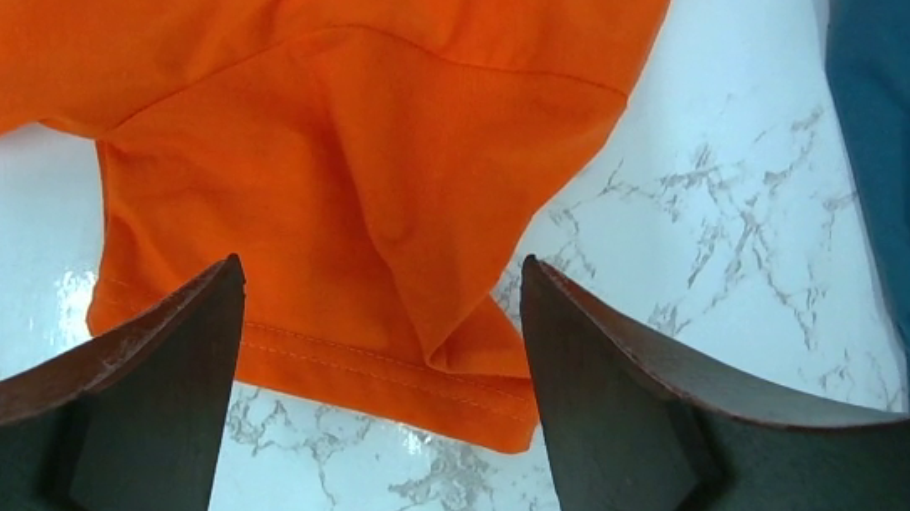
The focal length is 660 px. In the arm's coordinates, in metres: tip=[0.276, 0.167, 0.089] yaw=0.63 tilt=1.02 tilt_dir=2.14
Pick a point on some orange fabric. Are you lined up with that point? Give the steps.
Orange fabric: at (342, 17)
Where the gripper would land if lowered vertically: (360, 280)
Offset right in the image ≈ -0.008 m
Offset up in the image ≈ 0.086 m
Image right, in the arm's axes = (cos(yaw), sin(yaw)) = (cos(0.63), sin(0.63)) = (0.808, 0.589)
Image up, in the arm's axes = (-sin(yaw), cos(yaw)) = (-0.589, 0.808)
Move = offset right × image right + offset up × image up = -0.008 × (0.808, 0.589) + 0.086 × (-0.589, 0.808) = (-0.057, 0.065) m
New position = tip + move = (0.276, 0.167) + (-0.057, 0.065) = (0.219, 0.232) m
Length of the move = √((-0.057)² + 0.065²) = 0.086 m
Lined up (within 0.02 m)? 0.086 ≥ 0.02, so no
